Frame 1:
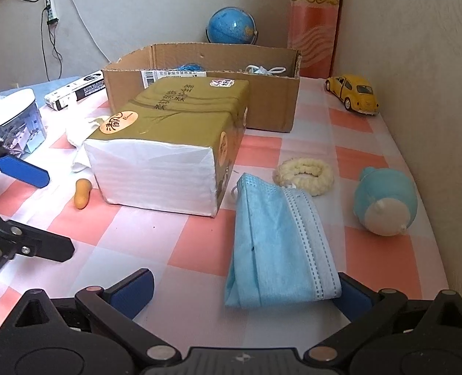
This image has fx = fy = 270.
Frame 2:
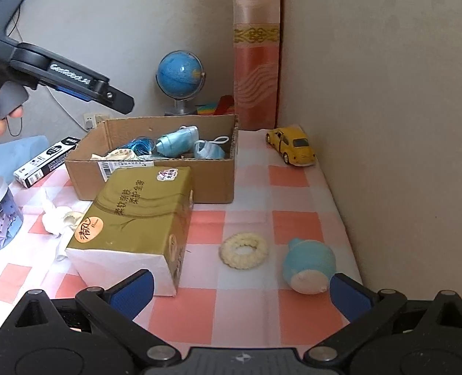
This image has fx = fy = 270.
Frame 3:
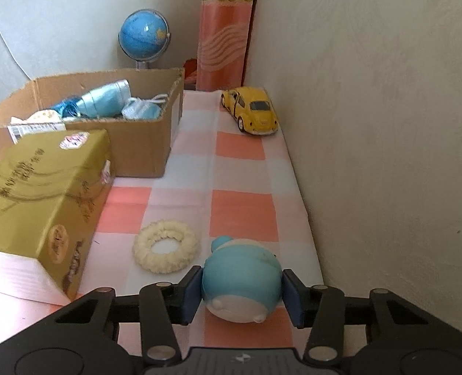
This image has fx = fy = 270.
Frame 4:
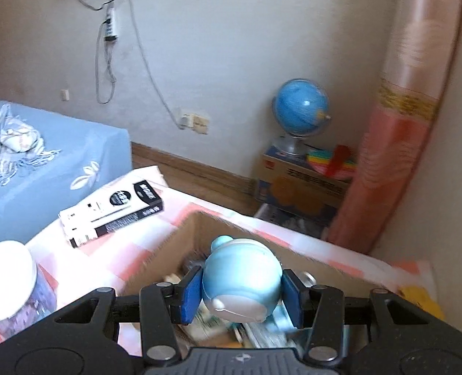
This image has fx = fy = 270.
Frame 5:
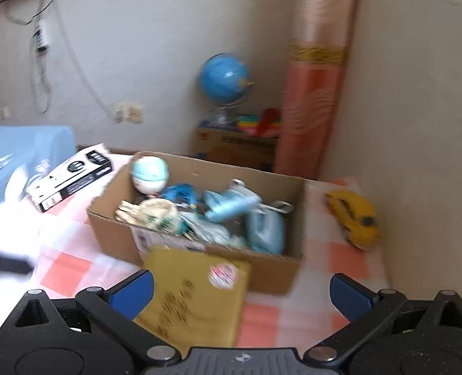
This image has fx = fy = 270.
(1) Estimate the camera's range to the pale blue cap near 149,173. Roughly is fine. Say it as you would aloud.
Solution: three hundred thirty-three millimetres
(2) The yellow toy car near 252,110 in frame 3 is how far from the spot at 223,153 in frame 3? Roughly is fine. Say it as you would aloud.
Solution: seventy-three millimetres
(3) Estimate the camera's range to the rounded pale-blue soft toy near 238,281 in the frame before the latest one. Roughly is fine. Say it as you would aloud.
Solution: one hundred sixteen millimetres
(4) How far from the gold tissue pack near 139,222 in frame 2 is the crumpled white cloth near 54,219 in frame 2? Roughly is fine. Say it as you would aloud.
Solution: one hundred forty-two millimetres
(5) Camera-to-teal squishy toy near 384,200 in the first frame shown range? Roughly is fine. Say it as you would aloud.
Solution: one hundred fifty-four millimetres
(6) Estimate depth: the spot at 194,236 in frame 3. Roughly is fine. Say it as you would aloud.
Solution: one hundred ninety-two millimetres
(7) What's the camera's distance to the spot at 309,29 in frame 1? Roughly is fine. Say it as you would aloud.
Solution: seven hundred sixteen millimetres
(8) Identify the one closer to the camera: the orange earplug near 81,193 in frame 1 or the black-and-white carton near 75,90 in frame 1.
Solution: the orange earplug
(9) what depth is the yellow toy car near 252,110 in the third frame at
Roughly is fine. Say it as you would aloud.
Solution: three hundred twenty-nine millimetres
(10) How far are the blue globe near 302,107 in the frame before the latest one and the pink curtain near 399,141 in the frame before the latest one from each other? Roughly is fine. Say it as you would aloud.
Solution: three hundred seventy-four millimetres
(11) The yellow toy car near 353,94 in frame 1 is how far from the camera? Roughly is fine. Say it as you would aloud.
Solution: three hundred forty-one millimetres
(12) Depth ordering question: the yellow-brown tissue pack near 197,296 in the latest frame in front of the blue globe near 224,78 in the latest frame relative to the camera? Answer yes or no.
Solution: yes
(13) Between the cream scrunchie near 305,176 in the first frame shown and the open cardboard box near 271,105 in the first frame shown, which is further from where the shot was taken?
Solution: the open cardboard box
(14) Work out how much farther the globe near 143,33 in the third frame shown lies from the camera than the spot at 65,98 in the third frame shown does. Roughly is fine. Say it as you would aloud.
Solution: five hundred forty-nine millimetres
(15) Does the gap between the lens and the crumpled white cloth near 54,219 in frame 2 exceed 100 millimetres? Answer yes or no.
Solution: yes
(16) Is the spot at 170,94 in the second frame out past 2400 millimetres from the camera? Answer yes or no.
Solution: no
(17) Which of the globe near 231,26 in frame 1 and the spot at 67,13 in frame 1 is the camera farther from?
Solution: the spot at 67,13 in frame 1
